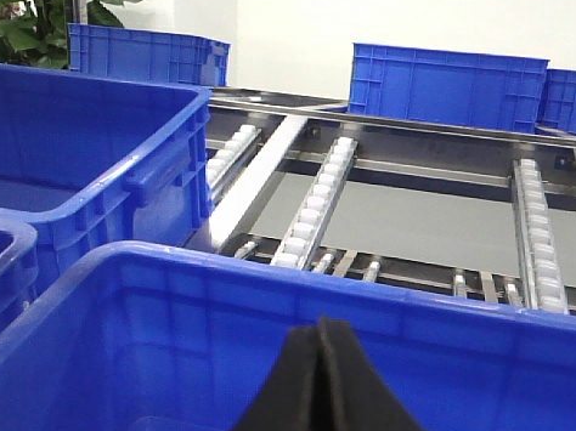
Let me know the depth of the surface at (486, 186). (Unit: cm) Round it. Approx. 101 centimetres
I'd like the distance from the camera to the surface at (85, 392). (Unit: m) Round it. Approx. 0.41 metres
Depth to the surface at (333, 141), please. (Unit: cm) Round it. Approx. 107 centimetres
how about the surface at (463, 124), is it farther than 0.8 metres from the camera Yes
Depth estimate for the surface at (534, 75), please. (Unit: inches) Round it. Approx. 52 inches
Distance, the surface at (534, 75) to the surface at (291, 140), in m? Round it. Approx. 0.68 metres
